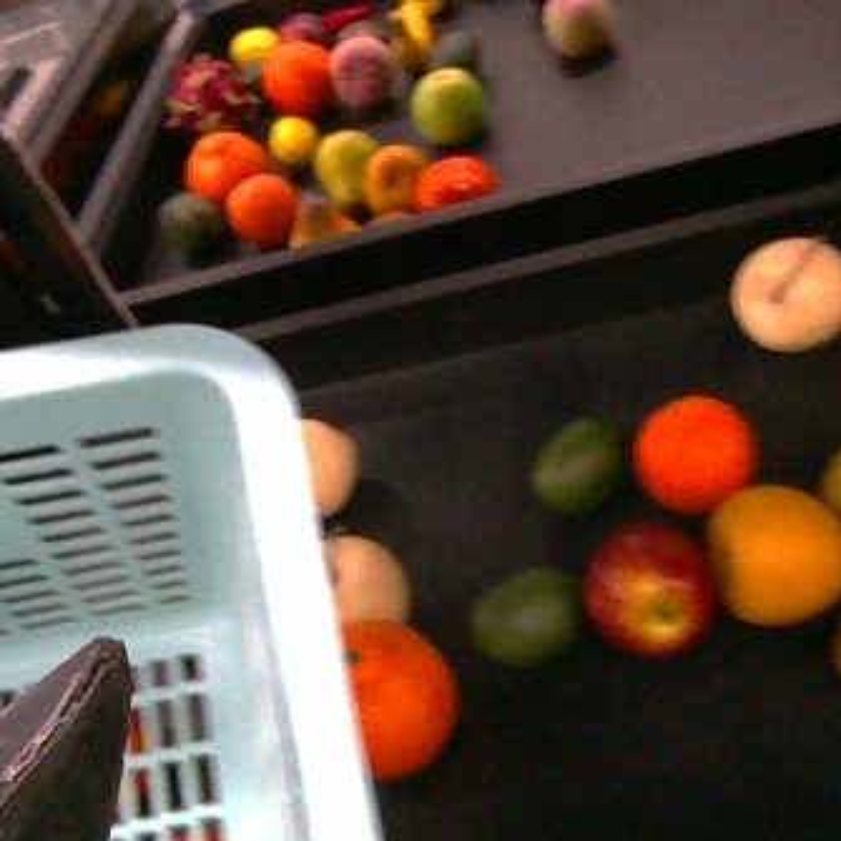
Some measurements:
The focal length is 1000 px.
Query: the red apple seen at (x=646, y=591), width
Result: It measures about 78 mm.
